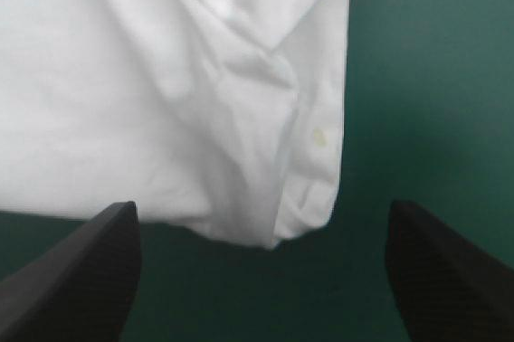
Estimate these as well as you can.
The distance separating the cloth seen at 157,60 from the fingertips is 5.5cm.
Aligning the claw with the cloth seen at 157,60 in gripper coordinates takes 2.8cm to the left and 4.5cm up.
